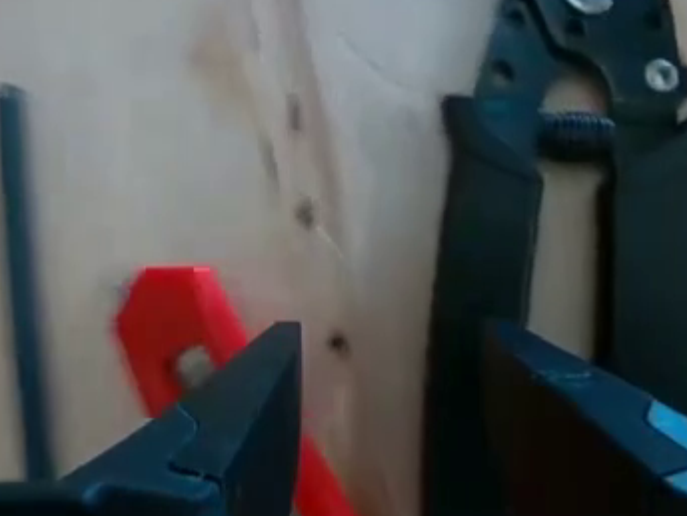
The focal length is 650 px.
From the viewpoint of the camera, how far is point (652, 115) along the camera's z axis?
12.0 cm

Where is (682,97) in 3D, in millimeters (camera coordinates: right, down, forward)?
(63, -30, 120)

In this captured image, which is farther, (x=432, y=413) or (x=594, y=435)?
(x=432, y=413)

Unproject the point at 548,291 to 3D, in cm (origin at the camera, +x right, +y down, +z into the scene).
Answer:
(3.9, 0.6, 12.6)

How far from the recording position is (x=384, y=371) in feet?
0.423

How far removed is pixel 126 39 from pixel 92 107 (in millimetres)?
17

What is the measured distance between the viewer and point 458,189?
123mm

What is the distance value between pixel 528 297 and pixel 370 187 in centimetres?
3.7

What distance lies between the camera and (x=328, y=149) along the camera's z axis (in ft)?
0.436

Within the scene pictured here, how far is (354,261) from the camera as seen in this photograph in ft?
0.429

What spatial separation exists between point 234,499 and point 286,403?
0.026 meters

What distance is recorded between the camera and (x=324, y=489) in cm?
12.1

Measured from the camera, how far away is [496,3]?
13.2 centimetres

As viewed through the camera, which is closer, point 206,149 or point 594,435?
point 594,435

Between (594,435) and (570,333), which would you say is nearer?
(594,435)

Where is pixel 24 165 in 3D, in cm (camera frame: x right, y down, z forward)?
(-6.9, -2.0, 13.7)

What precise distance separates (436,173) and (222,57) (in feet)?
0.169

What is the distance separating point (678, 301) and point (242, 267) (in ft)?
0.270

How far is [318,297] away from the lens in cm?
13.1

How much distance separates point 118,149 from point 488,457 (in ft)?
0.317

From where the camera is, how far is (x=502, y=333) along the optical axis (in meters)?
0.099
